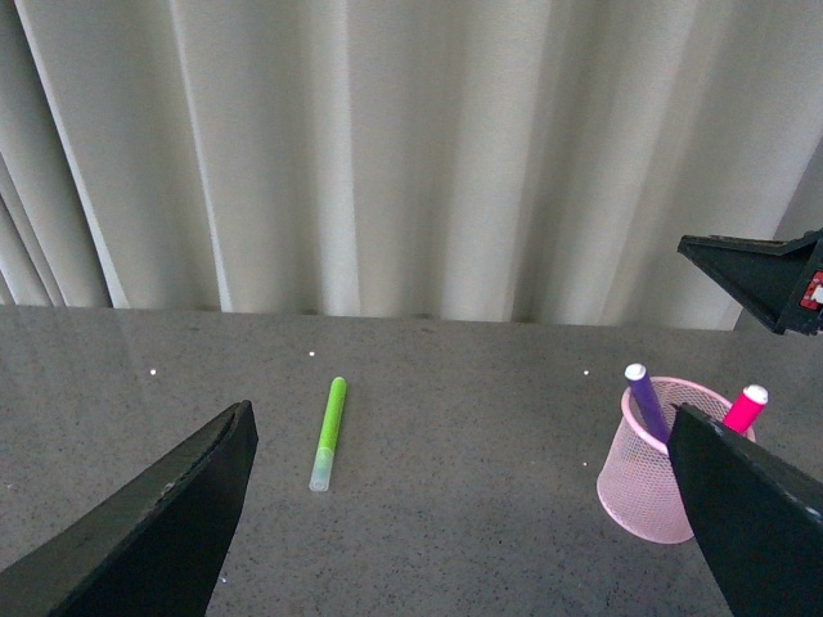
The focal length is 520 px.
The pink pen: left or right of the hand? Should be right.
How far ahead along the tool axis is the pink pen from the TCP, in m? Still 0.163m.
